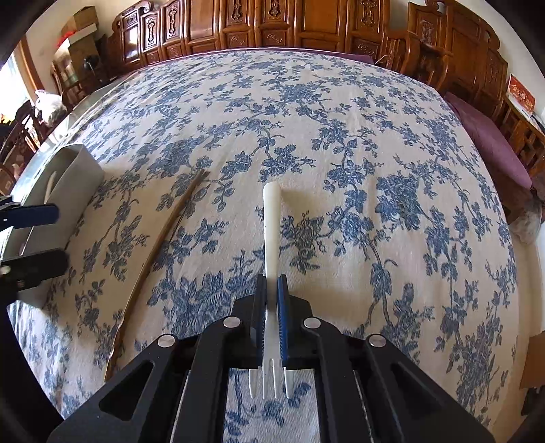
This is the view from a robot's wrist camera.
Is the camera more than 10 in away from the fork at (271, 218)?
No.
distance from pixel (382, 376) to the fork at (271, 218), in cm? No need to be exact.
Best guess: 12 cm.
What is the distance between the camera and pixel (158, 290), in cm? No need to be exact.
The camera is 13 cm from pixel (158, 290).
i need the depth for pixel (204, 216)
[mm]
About 162 mm.
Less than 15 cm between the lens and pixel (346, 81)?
No.
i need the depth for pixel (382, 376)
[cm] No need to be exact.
Around 5 cm.
